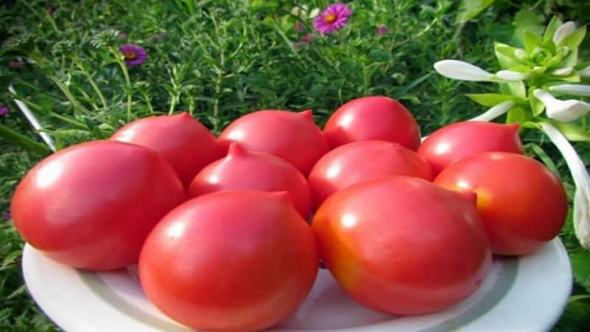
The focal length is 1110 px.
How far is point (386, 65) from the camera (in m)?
0.78
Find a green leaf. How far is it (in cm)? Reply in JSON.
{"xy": [490, 99], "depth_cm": 63.7}
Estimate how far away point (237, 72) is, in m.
0.73
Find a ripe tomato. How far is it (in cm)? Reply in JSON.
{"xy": [403, 244], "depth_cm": 46.2}
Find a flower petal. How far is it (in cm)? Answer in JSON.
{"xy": [461, 71], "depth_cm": 62.4}
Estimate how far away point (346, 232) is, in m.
0.47
